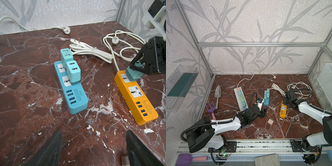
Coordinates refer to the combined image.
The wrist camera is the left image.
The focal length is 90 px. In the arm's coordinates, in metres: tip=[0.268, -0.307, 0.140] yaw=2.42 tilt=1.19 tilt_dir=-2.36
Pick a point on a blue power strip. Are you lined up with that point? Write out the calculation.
Blue power strip: at (72, 91)
Where the gripper would land if lowered straight down: (83, 151)
Offset right in the image ≈ -0.039 m
Offset up in the image ≈ 0.115 m
Image right, in the arm's axes = (cos(yaw), sin(yaw)) = (cos(2.42), sin(2.42)) = (-0.751, 0.661)
Image up, in the arm's axes = (-sin(yaw), cos(yaw)) = (-0.661, -0.751)
Move = offset right × image right + offset up × image up = -0.039 × (-0.751, 0.661) + 0.115 × (-0.661, -0.751) = (-0.047, -0.112) m
New position = tip + move = (0.268, -0.307) + (-0.047, -0.112) = (0.221, -0.419) m
Length of the move = √((-0.047)² + (-0.112)²) = 0.121 m
Lined up (within 0.02 m)? 0.121 ≥ 0.02, so no
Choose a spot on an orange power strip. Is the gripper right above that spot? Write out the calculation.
Orange power strip: at (135, 93)
Where the gripper would land if lowered straight down: (83, 151)
Offset right in the image ≈ 0.137 m
Offset up in the image ≈ 0.129 m
Image right, in the arm's axes = (cos(yaw), sin(yaw)) = (cos(2.42), sin(2.42)) = (-0.751, 0.661)
Image up, in the arm's axes = (-sin(yaw), cos(yaw)) = (-0.661, -0.751)
Move = offset right × image right + offset up × image up = 0.137 × (-0.751, 0.661) + 0.129 × (-0.661, -0.751) = (-0.188, -0.006) m
New position = tip + move = (0.268, -0.307) + (-0.188, -0.006) = (0.080, -0.313) m
Length of the move = √((-0.188)² + (-0.006)²) = 0.188 m
Lined up (within 0.02 m)? 0.188 ≥ 0.02, so no
